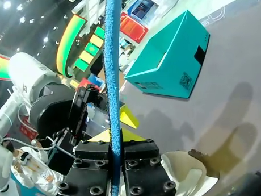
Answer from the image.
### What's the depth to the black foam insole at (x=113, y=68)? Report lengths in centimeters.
Approximately 6.5cm.

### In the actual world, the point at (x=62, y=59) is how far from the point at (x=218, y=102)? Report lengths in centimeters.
roughly 793.6cm

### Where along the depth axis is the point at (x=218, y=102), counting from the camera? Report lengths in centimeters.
That's 23.4cm.

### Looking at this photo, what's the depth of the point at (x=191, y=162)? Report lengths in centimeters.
Somewhere near 13.7cm.

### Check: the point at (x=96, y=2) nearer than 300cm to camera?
no

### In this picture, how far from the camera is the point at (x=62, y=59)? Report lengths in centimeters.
It's about 635.7cm away.

